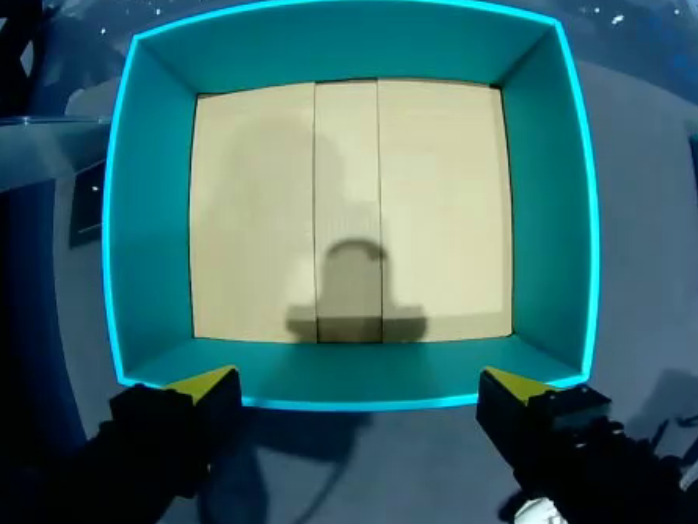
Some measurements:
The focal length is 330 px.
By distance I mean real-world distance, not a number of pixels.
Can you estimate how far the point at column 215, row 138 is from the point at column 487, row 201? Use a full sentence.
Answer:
The Euclidean distance from the point at column 487, row 201 to the point at column 215, row 138 measures 30.6 centimetres.
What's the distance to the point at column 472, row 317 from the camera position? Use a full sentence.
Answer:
The range from the camera to the point at column 472, row 317 is 33.3 centimetres.
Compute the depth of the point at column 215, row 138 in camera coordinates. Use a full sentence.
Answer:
Looking through the camera, the point at column 215, row 138 is about 33.4 centimetres away.
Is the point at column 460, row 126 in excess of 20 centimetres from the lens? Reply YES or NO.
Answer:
YES.
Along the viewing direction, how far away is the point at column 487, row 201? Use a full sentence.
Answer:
Measured from the camera, the point at column 487, row 201 is 32.7 centimetres away.
